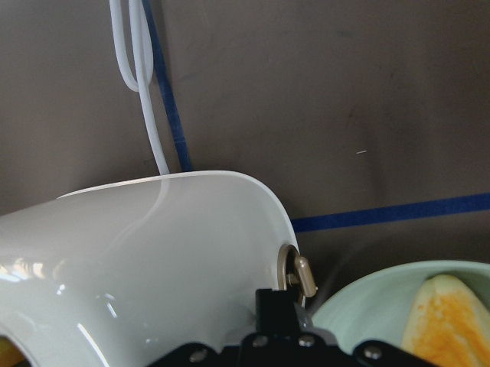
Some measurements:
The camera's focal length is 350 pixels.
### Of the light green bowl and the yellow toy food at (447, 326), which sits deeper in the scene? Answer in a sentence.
In this photo, of the light green bowl and the yellow toy food at (447, 326), the more distant one is the light green bowl.

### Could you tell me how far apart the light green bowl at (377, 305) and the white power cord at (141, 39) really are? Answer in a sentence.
The estimated distance from the white power cord at (141, 39) to the light green bowl at (377, 305) is 24.5 cm.

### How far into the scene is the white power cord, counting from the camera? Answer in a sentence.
The camera is separated from the white power cord by 25.1 cm.

